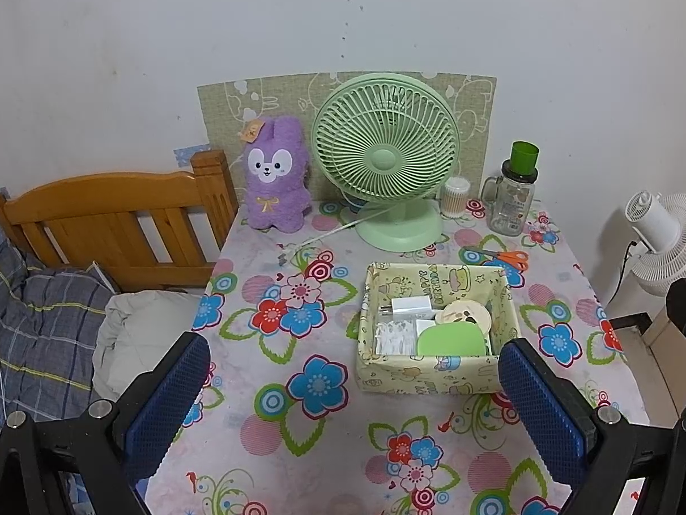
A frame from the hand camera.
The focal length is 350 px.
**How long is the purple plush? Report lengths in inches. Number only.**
8.6

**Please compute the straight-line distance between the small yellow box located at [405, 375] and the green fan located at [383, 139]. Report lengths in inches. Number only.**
11.9

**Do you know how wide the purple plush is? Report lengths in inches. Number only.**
4.6

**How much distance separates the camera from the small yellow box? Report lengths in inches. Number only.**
14.9

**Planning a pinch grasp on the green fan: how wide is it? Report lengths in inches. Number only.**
8.5

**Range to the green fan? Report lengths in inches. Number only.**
18.0

